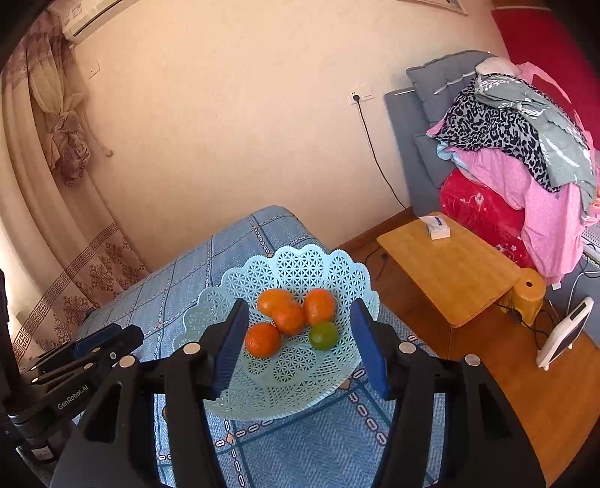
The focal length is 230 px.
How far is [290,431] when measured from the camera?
0.495 ft

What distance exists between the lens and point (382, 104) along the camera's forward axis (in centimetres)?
113.2

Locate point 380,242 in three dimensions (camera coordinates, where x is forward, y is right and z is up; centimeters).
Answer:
(101.5, 38.3, 1.8)

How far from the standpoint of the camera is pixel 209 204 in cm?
113.6

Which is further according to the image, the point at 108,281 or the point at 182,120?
the point at 182,120

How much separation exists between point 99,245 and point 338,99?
1.506m

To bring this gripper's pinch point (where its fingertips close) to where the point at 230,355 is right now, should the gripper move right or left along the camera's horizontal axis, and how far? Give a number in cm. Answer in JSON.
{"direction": "left", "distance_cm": 3.0}

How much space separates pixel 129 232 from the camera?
104.3 cm

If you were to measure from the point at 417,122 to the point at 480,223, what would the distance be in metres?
0.690

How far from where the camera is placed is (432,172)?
1.109m

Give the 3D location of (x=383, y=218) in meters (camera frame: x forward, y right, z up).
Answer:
(1.475, 0.580, 0.189)

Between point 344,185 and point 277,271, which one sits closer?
point 277,271

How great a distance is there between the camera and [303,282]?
0.946ft

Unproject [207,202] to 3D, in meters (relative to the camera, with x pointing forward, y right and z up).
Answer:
(1.128, -0.467, 0.230)

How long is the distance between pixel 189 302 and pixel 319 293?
0.856 feet

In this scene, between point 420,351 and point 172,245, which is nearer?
point 420,351

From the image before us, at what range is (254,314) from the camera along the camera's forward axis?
28.7cm

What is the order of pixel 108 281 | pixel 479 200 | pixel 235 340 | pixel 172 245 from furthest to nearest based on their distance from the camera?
pixel 172 245 > pixel 479 200 > pixel 108 281 > pixel 235 340

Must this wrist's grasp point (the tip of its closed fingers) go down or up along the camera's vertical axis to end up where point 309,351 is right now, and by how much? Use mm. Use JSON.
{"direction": "down", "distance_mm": 70}

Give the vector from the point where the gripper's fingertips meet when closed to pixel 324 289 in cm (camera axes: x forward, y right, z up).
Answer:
(11.0, 2.7, -0.9)

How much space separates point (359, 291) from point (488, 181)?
42.01 inches

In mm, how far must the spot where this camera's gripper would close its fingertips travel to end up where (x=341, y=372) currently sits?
78

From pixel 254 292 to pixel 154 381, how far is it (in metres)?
0.234

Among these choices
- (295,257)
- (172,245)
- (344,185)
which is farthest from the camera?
(344,185)

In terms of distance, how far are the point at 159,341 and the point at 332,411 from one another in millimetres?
314

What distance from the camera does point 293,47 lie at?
2.901ft

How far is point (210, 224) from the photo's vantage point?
1.178 metres
